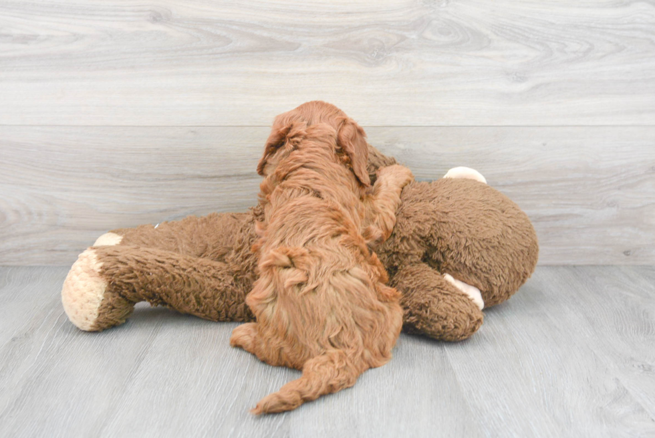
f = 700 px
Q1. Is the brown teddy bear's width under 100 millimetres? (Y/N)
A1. N

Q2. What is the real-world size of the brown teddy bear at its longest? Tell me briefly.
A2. At full length, the brown teddy bear measures close to 620 millimetres.

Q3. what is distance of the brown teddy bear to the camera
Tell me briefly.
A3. The brown teddy bear is at a depth of 955 millimetres.

